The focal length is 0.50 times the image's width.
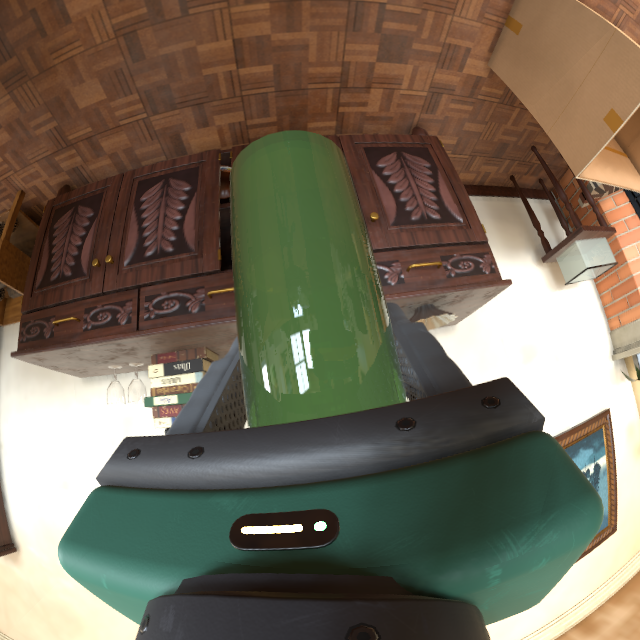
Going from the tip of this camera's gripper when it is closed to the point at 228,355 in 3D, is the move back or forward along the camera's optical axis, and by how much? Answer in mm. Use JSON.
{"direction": "back", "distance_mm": 33}

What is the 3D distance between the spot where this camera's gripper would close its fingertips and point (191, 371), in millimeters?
863

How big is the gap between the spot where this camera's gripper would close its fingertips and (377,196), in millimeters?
888

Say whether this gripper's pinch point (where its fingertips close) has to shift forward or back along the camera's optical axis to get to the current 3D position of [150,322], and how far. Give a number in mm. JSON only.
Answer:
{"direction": "forward", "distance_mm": 610}

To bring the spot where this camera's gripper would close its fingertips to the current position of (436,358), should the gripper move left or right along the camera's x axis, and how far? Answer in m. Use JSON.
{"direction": "right", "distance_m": 0.042}

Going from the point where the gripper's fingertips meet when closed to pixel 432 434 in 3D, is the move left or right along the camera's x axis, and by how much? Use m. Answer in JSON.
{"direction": "right", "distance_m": 0.023}

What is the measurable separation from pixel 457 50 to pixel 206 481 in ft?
4.357

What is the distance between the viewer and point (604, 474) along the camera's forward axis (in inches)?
42.18

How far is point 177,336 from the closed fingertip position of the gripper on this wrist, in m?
0.754

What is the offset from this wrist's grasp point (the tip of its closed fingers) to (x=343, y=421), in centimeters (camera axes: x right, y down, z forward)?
(0.6, 1.4, -11.4)

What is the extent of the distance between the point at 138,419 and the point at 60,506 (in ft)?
2.265

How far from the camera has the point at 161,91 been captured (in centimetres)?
78.9

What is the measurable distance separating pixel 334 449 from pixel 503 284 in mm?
991

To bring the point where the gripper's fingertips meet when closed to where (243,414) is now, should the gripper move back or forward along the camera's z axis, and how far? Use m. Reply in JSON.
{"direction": "back", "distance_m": 0.049}

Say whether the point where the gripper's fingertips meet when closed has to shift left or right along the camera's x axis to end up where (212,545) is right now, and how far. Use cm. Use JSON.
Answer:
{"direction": "left", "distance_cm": 1.8}

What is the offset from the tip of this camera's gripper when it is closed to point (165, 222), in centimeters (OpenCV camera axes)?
(-48.9, -31.8, 70.5)

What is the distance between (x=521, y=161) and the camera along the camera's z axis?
1.367 meters

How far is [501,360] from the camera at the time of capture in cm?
127.0

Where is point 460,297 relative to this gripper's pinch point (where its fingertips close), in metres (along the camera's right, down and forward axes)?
(0.433, -0.079, 0.727)

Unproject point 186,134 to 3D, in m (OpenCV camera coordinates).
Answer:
(-0.515, -0.716, 1.005)
